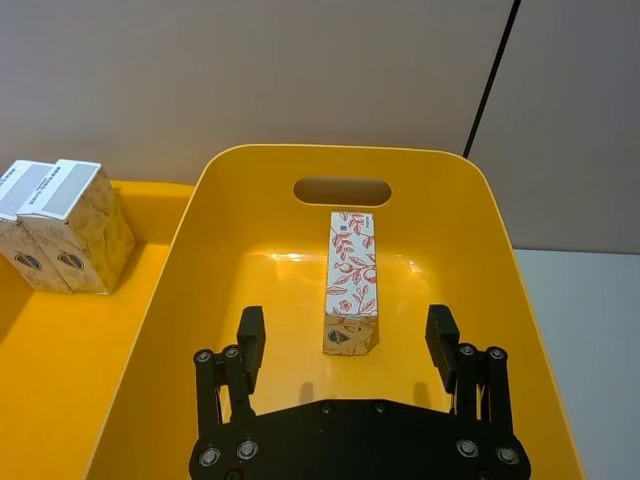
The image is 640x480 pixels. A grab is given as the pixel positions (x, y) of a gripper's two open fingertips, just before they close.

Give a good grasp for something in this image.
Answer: [[312, 278], [384, 283]]

